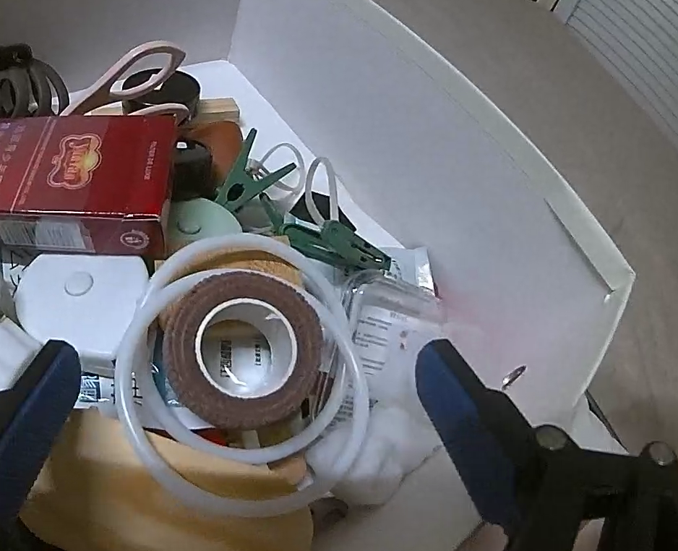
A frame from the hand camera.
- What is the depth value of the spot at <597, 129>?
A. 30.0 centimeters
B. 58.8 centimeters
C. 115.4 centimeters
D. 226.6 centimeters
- B.
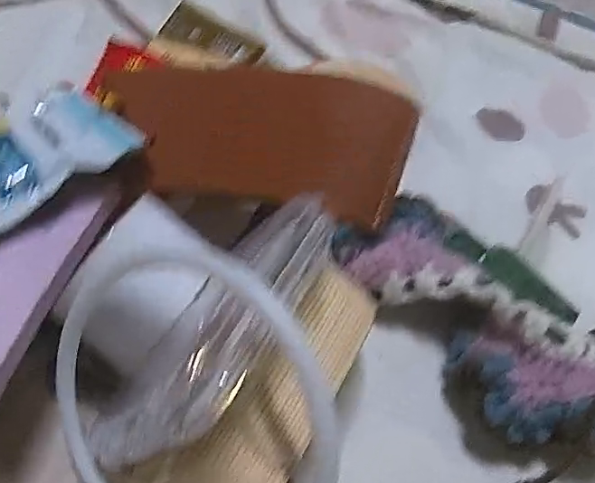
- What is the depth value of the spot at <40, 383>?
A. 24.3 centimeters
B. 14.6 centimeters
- B.
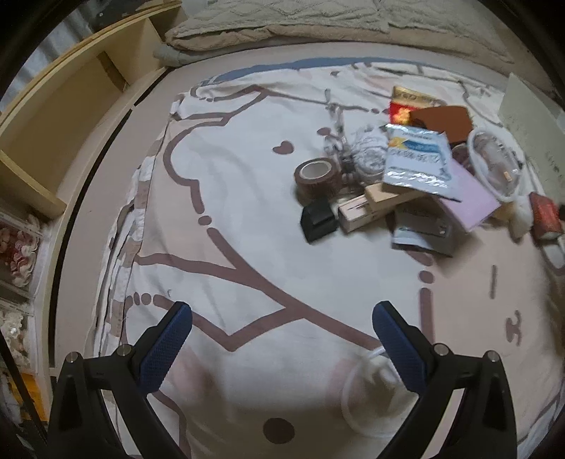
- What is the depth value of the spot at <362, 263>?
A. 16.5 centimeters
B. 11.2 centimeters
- A.
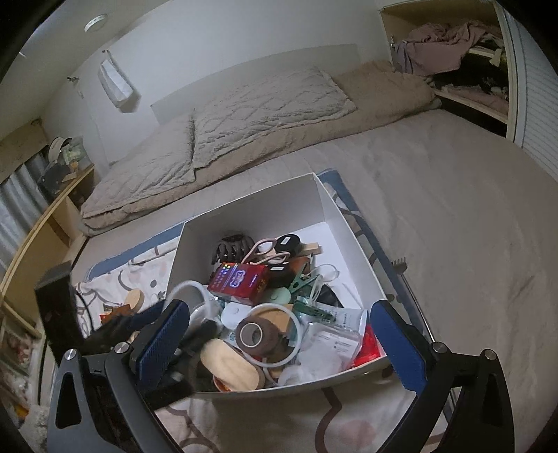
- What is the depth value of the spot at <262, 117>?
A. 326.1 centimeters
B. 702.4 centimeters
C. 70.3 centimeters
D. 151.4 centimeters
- C.
